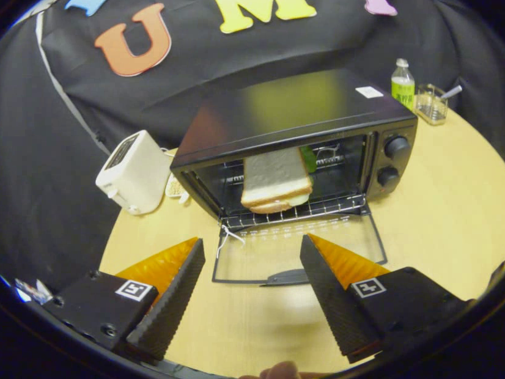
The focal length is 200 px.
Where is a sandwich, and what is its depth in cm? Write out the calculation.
Location: (278, 183)
Edges: (243, 188), (308, 174)
Span in the image = √((308 − 243)² + (188 − 174)²) = 66 px
Real span ≈ 9.4 cm
Distance from the camera = focal length × real span / span in the image = 200 × 9.4 / 66 = 28.5 cm
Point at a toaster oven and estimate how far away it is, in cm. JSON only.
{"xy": [324, 112], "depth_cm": 23.0}
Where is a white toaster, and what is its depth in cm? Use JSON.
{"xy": [134, 173], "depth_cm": 41.6}
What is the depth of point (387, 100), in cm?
21.3
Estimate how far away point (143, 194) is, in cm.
42.9
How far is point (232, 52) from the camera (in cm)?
55.2
